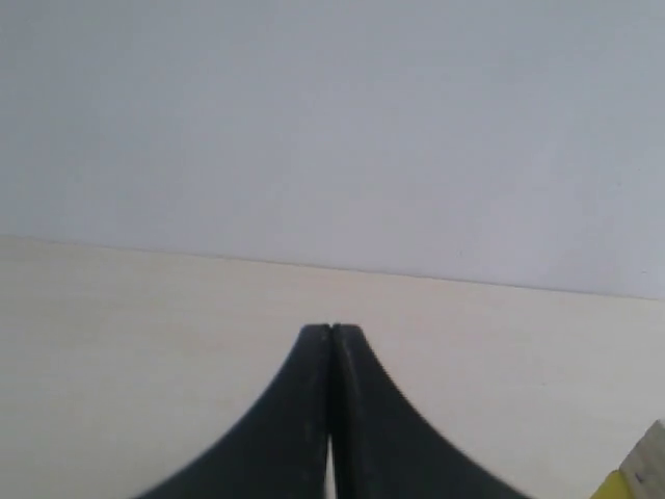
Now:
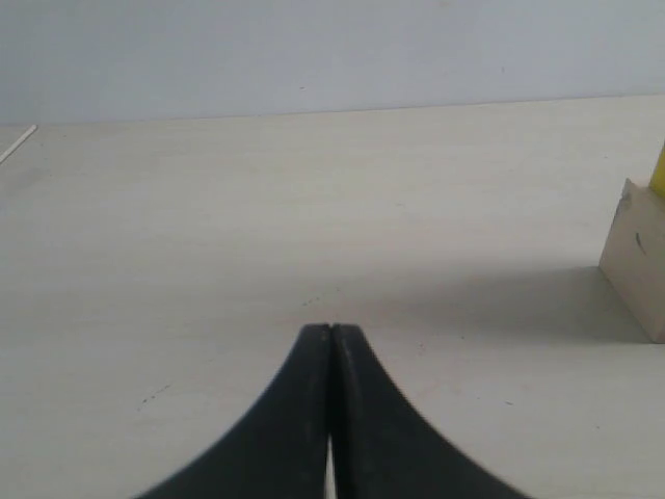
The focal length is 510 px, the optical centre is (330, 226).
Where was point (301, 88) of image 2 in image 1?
[263, 241]
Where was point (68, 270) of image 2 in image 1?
out of view
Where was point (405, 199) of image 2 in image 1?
hidden
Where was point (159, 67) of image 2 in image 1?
[118, 202]
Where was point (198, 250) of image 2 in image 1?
[122, 469]
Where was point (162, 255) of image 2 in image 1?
[81, 473]
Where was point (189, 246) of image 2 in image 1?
[112, 463]
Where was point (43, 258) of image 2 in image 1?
out of view
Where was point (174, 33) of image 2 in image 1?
[138, 177]
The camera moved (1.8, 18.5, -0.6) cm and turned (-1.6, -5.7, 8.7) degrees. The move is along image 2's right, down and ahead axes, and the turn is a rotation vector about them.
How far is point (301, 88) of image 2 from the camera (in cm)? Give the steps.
In image 1: (263, 241)
Lens distortion: small
With the camera's turn undone = (263, 241) rotated by (1.6, 5.7, -8.7) degrees = (316, 233)
Disparity in y = 233 - 88 = 145 px
Pixels from centre = 233 - 226 = 7 px
Depth = (focal length * move down - pixels from centre * move ahead) / disparity = (510 * 18.5 - 7 * (-0.6)) / 145 = (9435 - (-4.2)) / 145 = 9439.2 / 145 = 65.1 cm
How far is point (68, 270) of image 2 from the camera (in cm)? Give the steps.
In image 1: out of view, so can't triangulate
Estimated depth: about 42.9 cm
